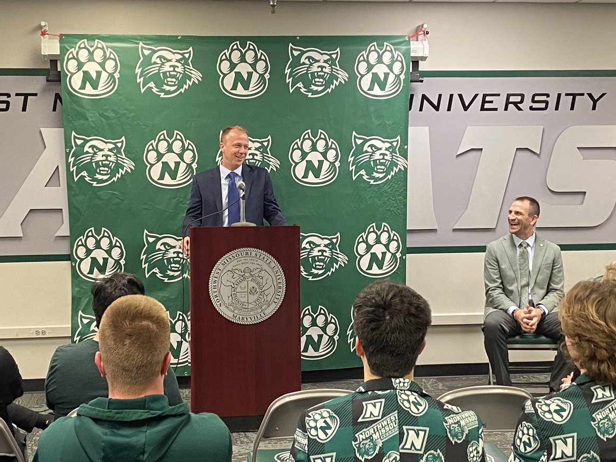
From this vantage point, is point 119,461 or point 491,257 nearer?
point 119,461

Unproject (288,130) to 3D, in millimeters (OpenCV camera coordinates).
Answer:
(-142, -743, 5292)

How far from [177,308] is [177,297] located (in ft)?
0.27

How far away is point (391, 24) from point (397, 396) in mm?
4377

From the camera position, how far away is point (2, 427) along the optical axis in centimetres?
220

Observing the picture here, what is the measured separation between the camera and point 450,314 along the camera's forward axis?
5.66 metres

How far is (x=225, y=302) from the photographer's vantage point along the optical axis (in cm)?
385

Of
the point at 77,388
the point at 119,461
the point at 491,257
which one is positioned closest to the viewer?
the point at 119,461

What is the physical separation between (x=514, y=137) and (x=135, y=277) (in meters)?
3.64

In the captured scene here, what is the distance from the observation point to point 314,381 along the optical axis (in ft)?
18.0

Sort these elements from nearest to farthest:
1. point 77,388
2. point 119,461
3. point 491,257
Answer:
point 119,461 < point 77,388 < point 491,257

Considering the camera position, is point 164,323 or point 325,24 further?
point 325,24

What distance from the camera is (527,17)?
563 cm

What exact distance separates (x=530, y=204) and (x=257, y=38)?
2295mm

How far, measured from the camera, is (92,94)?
16.6ft

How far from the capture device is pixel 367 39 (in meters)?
5.28

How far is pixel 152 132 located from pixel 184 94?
36 cm

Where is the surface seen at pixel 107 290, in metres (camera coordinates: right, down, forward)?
(-0.80, 0.24, 2.85)

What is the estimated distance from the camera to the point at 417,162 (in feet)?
18.2

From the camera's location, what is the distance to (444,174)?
220 inches

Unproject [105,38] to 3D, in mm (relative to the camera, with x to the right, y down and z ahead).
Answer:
(-1435, -1368, 5059)

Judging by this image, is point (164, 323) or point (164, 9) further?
point (164, 9)

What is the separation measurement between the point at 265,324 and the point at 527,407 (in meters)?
2.29
